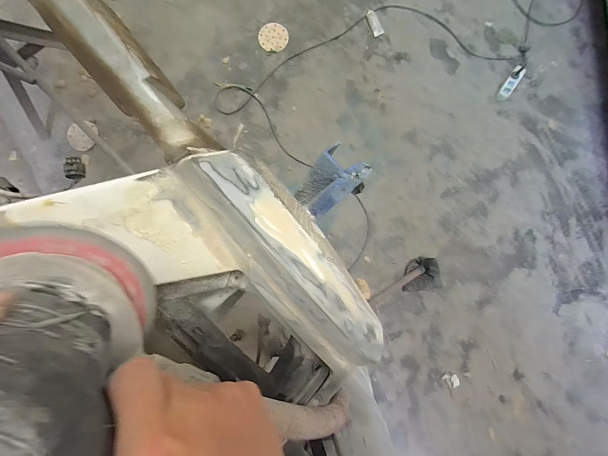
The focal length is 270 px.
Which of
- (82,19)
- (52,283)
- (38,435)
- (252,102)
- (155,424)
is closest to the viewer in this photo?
(38,435)

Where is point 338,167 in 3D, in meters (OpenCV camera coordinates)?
(0.044, -0.077, 0.351)

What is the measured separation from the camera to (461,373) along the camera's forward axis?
1.27m

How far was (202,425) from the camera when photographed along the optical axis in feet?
0.43

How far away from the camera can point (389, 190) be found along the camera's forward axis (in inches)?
54.72

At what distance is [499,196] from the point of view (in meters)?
1.34

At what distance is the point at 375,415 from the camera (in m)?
0.64

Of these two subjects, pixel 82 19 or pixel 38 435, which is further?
pixel 82 19

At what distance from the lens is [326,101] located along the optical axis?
4.359ft

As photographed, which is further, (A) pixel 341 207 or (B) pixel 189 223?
(A) pixel 341 207

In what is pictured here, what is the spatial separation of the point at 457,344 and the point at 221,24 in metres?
1.93

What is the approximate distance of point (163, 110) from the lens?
224mm

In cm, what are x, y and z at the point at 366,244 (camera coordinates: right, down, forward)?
(29.8, 8.1, 130.0)

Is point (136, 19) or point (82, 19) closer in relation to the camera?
point (82, 19)

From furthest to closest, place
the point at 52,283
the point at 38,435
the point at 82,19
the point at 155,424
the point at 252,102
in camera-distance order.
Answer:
the point at 252,102 > the point at 82,19 > the point at 52,283 > the point at 155,424 > the point at 38,435

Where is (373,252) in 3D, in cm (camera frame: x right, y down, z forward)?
(33.1, 11.5, 129.1)

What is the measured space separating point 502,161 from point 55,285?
1703mm

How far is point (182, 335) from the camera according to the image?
0.29m

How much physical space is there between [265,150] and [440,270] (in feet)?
3.36

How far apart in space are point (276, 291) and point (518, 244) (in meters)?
1.53

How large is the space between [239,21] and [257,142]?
1.975 ft

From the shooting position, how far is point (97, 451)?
10.9cm

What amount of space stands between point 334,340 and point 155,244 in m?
0.20
